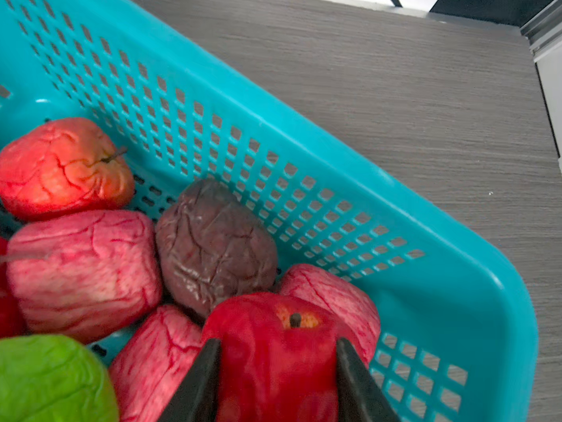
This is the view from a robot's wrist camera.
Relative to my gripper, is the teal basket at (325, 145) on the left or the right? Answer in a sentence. In this image, the teal basket at (325, 145) sits on the gripper's right.
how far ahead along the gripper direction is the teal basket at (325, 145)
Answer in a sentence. Moving straight along its axis, the tool tip reaches the level of the teal basket at (325, 145) after 5.1 cm.
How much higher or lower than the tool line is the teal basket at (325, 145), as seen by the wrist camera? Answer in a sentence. Looking through the wrist camera, the vertical separation between the gripper's forward line and the teal basket at (325, 145) is 5.6 cm up.
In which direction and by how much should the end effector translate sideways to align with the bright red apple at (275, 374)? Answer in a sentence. Laterally, the bright red apple at (275, 374) lies away from the gripper tips by 0.2 cm left.
